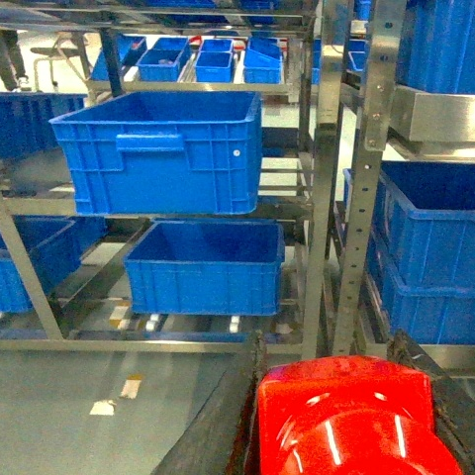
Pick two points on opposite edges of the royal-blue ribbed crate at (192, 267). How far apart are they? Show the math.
Physical span ≈ 40.2 cm
Endpoints: (126, 267), (279, 267)
Span in the image = 279 - 126 = 153 px
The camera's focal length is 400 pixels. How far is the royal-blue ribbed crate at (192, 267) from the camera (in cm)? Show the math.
Distance from the camera = focal length · physical span / span in the image = 400 · 40.2 / 153 = 105.1 cm
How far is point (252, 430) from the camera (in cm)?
6.8
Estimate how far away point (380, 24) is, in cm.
63.6
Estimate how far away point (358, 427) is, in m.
0.064
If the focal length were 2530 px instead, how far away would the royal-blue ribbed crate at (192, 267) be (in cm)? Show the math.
Distance from the camera = focal length · physical span / span in the image = 2530 · 40.2 / 153 = 664.7 cm
